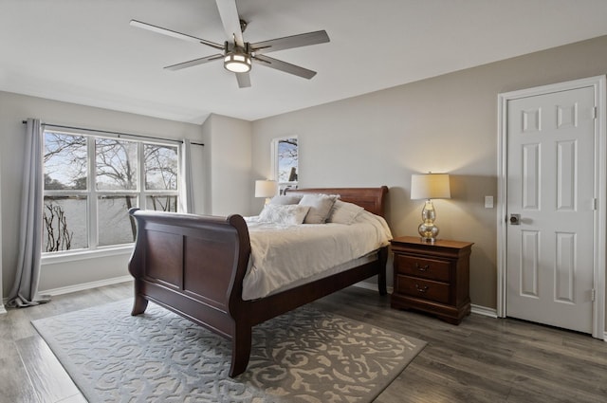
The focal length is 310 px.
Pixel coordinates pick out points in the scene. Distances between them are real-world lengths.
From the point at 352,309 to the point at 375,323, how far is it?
42cm

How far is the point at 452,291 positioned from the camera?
9.89 ft

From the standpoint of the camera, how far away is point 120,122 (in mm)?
4547

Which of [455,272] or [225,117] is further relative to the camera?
[225,117]

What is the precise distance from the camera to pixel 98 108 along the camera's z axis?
4336 millimetres

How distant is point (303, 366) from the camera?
2244 mm

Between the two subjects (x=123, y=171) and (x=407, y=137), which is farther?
(x=123, y=171)

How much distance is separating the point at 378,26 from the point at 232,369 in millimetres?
2799

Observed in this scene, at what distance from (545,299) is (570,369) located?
869mm

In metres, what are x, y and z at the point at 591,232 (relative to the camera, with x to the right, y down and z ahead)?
(2.52, 0.27, 2.72)

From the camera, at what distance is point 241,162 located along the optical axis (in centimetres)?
567

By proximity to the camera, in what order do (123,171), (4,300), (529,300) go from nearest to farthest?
(529,300)
(4,300)
(123,171)

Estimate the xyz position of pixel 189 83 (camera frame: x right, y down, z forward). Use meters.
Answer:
(-1.41, -1.45, 3.82)

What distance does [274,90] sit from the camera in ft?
13.4

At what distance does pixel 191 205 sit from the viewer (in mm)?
5113

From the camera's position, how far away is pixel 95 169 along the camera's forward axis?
14.5 ft

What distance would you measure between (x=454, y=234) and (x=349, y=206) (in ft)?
4.06

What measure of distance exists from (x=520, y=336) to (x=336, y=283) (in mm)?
1670

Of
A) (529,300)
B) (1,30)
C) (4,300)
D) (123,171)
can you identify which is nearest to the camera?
(1,30)

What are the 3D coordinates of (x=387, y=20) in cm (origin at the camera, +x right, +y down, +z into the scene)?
(65, -141, 241)

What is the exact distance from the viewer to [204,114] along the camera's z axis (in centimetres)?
518

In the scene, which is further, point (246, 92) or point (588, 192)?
point (246, 92)

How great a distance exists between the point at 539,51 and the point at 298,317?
3.46 m
